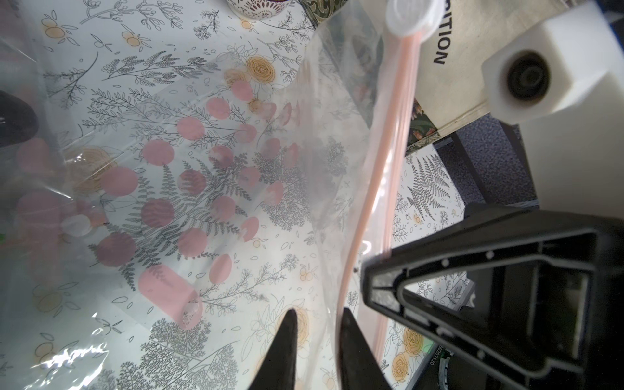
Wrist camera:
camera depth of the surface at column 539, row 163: 10.0 cm
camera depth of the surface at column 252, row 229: 24.1 cm
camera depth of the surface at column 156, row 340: 18.4 cm
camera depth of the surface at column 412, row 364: 29.3 cm
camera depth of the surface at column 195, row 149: 23.5 cm
